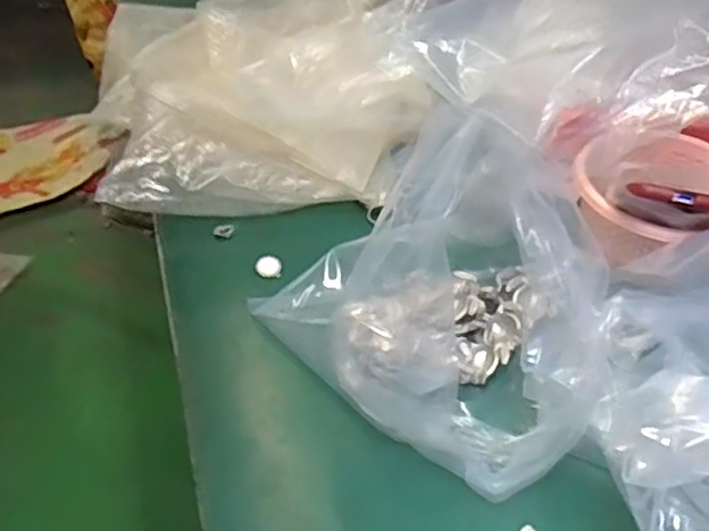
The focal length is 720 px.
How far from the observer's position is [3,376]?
1.345 metres

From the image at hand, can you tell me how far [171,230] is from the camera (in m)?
0.645

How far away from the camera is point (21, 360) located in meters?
1.367

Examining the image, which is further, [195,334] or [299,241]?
[299,241]

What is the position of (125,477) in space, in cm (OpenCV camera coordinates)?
(-37.9, 35.1, 118.9)

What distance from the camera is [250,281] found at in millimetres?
618

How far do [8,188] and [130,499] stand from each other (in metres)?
0.864

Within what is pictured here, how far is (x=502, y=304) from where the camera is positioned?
58.7cm

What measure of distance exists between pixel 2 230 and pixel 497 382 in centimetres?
144.9

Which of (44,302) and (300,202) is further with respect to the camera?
(44,302)

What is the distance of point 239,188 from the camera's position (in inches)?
25.71

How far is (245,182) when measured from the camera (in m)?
0.655

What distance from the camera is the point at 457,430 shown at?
0.484 meters

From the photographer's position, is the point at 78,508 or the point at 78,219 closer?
the point at 78,508

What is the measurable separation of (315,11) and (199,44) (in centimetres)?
14.8

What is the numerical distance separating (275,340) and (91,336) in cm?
93.7

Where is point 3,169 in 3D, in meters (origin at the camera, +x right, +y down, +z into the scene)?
(-0.821, -0.225, 1.681)

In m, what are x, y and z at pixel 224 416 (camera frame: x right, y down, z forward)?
(-0.094, 0.109, 0.517)

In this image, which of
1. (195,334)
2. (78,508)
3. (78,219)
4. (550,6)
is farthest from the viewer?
(78,219)

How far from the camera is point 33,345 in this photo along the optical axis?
4.571 ft

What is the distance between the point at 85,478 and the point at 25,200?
78.2 cm

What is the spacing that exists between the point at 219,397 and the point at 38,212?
1.346m

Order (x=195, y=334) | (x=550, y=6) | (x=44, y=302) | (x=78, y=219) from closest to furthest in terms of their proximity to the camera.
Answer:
1. (x=195, y=334)
2. (x=550, y=6)
3. (x=44, y=302)
4. (x=78, y=219)
